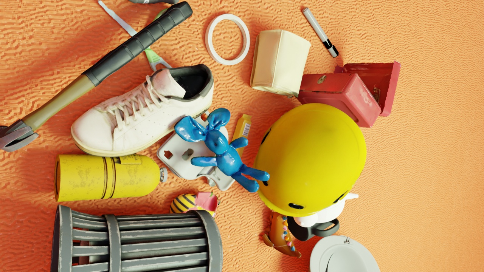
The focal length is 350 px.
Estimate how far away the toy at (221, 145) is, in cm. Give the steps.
Edges: (210, 113), (257, 191)
Real size: about 15.6 cm
Apparent size = sqrt((257 - 210)^2 + (191 - 113)^2) = 91 px
Distance from the camera = focal length * real size / apparent size = 350 * 15.6 / 91 = 60.0 cm
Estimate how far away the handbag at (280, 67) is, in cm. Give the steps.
Edges: (285, 30), (270, 92)
Real size: about 12.8 cm
Apparent size = sqrt((285 - 270)^2 + (92 - 30)^2) = 64 px
Distance from the camera = focal length * real size / apparent size = 350 * 12.8 / 64 = 70.0 cm
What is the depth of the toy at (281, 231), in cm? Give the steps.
Edges: (262, 238), (301, 254)
Real size: about 9.1 cm
Apparent size = sqrt((301 - 262)^2 + (254 - 238)^2) = 42 px
Distance from the camera = focal length * real size / apparent size = 350 * 9.1 / 42 = 75.8 cm
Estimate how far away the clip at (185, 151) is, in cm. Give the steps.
Edges: (171, 135), (225, 190)
Real size: about 14.4 cm
Apparent size = sqrt((225 - 171)^2 + (190 - 135)^2) = 77 px
Distance from the camera = focal length * real size / apparent size = 350 * 14.4 / 77 = 65.5 cm
